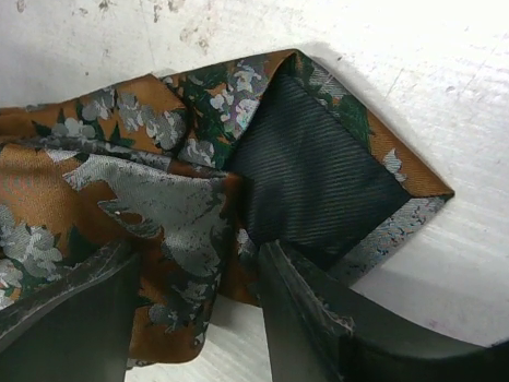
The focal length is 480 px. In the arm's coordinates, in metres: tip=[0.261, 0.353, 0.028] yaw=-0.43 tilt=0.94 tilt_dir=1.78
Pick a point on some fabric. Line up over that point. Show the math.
Fabric: at (219, 158)
Spot straight below the gripper: (197, 248)
Error right in the picture ≈ 0.000 m
Error up in the picture ≈ 0.027 m
Picture right, in the arm's axes = (cos(yaw), sin(yaw)) = (cos(-0.43), sin(-0.43)) = (0.909, -0.417)
Picture up, in the arm's axes = (-sin(yaw), cos(yaw)) = (0.417, 0.909)
Move = error right * picture right + error up * picture up = 0.000 * (0.909, -0.417) + 0.027 * (0.417, 0.909) = (0.011, 0.025) m
Goal = tip + move = (0.261, 0.353) + (0.011, 0.025) = (0.272, 0.378) m
Distance to move = sqrt(0.011^2 + 0.025^2) = 0.027 m
Lined up before moving (within 0.02 m)? 0.027 >= 0.02, so no
